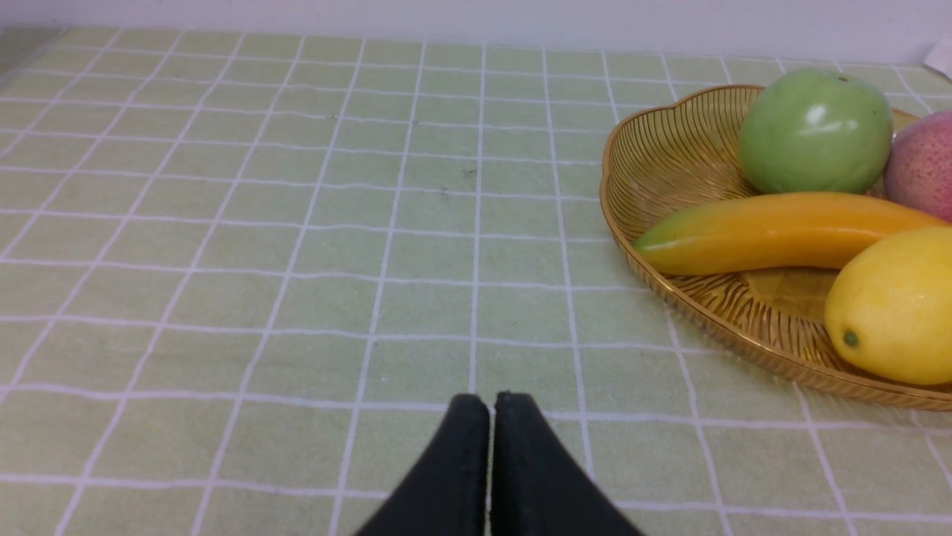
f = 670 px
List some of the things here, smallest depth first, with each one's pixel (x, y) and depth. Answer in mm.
yellow lemon: [888, 311], 275 mm
pink fruit: [918, 171], 357 mm
green apple: [811, 129], 361 mm
brown woven basket: [657, 162], 408 mm

